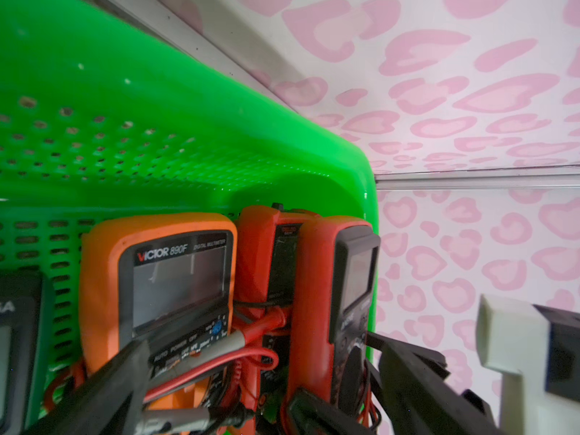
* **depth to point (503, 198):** 52.1 cm
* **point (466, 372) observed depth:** 54.0 cm
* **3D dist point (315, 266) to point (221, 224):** 5.8 cm
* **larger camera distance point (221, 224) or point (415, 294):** Point (415, 294)
